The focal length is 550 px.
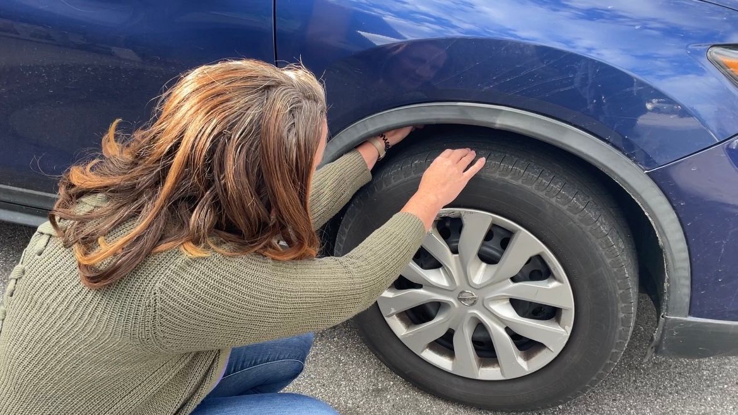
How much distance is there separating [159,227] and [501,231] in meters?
1.04

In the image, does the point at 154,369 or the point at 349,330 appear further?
the point at 349,330

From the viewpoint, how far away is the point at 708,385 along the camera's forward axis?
2.03m

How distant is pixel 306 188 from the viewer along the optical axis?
113cm

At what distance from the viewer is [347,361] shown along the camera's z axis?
215 centimetres

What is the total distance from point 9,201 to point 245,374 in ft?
4.28

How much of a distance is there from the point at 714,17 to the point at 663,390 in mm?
1328

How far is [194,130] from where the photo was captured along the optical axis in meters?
1.01

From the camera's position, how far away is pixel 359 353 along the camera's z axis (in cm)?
219

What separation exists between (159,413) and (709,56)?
5.05 ft

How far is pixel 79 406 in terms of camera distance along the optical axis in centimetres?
112

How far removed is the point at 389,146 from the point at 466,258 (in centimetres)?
41

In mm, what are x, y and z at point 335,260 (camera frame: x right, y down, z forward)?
(-76, 121, 1266)

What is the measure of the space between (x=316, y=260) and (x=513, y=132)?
0.66m

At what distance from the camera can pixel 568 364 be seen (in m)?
1.75

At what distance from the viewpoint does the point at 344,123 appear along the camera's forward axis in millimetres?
1647

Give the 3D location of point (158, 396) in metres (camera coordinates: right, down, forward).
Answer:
(-0.46, 0.41, 1.20)

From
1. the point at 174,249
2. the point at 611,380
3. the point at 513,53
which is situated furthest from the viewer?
the point at 611,380

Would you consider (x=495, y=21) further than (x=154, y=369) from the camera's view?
Yes

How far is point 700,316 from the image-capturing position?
155cm

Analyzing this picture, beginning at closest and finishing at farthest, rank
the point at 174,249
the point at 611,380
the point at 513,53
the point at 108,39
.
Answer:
1. the point at 174,249
2. the point at 513,53
3. the point at 108,39
4. the point at 611,380

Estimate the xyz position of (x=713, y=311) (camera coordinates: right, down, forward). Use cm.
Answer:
(96, 29, 154)

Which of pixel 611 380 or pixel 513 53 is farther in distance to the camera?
pixel 611 380
